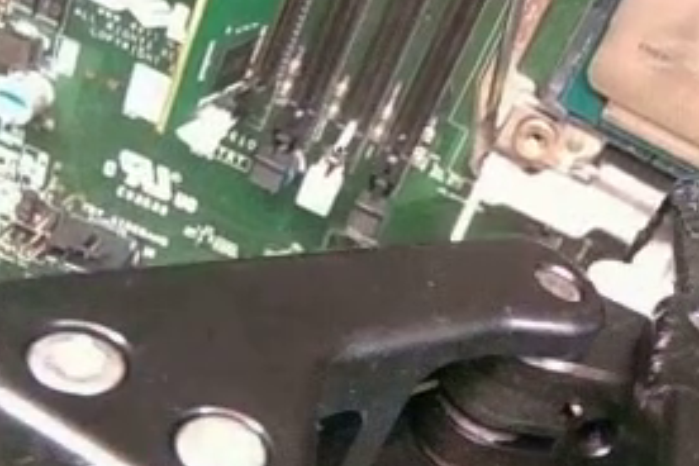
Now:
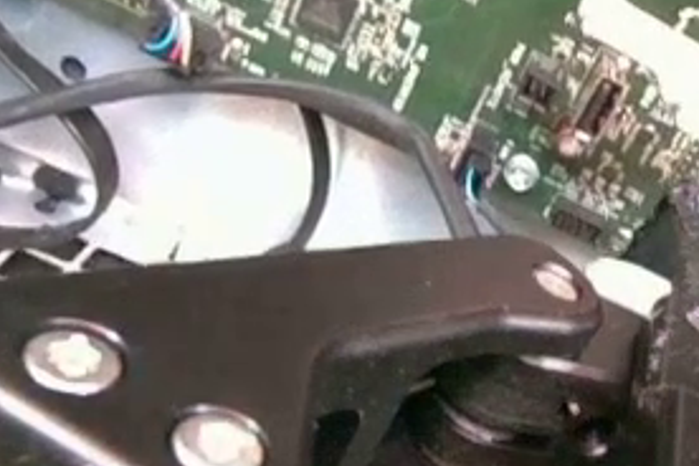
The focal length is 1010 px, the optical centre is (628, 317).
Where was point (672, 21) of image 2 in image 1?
hidden
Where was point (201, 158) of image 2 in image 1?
hidden
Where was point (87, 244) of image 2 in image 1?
out of view
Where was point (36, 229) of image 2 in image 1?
out of view
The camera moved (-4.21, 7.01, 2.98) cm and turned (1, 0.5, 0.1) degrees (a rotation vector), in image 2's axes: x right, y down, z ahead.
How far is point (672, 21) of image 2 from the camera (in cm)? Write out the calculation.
In image 1: hidden, so can't triangulate
Depth ≈ 20.9 cm
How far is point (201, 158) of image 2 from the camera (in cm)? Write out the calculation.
In image 1: hidden, so can't triangulate
Depth ≈ 24.1 cm
